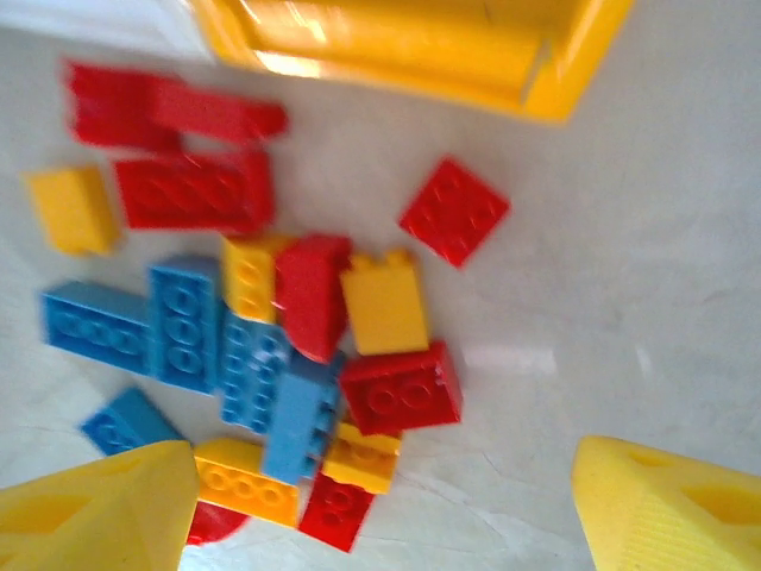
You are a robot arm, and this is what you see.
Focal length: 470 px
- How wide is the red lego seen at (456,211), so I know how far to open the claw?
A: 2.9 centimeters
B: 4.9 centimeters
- A
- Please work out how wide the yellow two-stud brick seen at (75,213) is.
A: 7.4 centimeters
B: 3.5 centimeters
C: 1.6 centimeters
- B
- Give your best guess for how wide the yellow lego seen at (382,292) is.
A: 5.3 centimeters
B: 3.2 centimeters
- B
